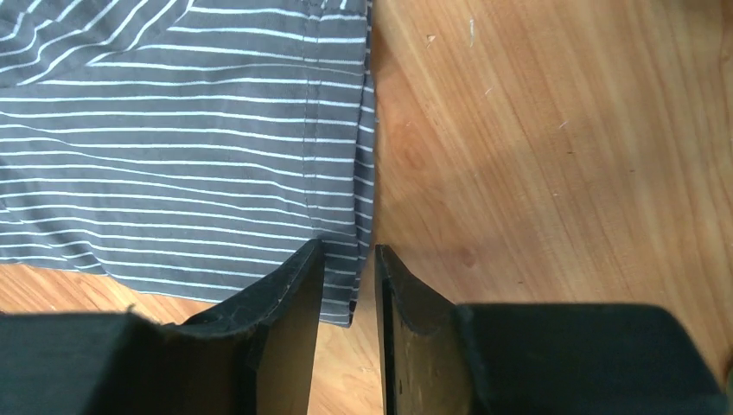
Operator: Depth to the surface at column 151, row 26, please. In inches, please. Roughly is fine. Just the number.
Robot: 5
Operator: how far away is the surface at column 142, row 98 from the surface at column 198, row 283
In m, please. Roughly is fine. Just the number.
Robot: 0.08
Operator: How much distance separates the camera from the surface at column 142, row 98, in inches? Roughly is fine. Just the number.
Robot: 5
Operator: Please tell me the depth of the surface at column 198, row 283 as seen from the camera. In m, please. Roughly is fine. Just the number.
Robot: 0.17
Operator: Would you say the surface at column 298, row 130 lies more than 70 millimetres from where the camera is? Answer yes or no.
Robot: Yes
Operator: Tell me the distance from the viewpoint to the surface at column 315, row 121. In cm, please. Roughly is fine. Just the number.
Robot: 12
